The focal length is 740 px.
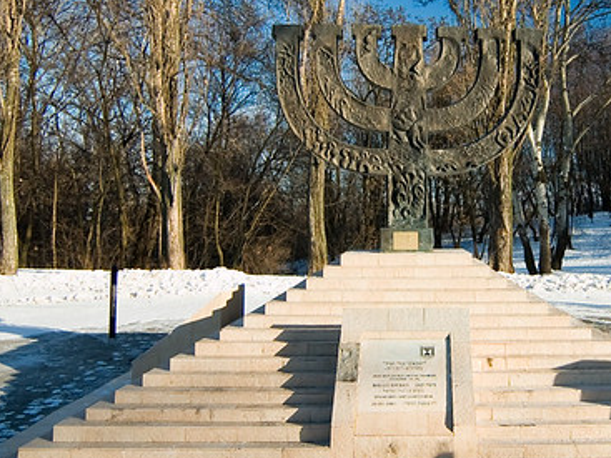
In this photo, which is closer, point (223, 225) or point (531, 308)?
point (531, 308)

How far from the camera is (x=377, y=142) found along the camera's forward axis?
26.0 metres

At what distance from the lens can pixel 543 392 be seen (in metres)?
5.28

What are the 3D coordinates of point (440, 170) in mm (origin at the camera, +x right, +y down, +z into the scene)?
(1364, -586, 7344)

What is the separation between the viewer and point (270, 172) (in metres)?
26.8

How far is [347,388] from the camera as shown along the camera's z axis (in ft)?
16.5

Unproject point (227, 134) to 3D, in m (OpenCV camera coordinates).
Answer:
(-2.59, -3.30, 26.10)

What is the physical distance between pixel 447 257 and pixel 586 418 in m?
2.05

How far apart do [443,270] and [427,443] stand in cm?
189

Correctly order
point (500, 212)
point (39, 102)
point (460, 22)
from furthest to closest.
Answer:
1. point (39, 102)
2. point (460, 22)
3. point (500, 212)

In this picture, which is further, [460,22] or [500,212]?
[460,22]

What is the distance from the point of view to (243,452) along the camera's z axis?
509cm

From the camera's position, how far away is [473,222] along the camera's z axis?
24.9 m

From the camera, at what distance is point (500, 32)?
7179 millimetres

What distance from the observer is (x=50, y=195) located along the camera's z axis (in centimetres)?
2692

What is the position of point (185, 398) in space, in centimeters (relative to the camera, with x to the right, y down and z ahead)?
(-82, 120, 564)

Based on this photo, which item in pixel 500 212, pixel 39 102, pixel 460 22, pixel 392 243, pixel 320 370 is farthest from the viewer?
pixel 39 102

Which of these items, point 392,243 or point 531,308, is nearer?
point 531,308

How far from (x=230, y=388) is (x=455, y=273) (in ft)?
6.85

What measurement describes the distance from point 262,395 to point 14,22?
47.5ft

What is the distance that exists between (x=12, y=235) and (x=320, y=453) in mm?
13669

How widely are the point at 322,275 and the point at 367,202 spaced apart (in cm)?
2083
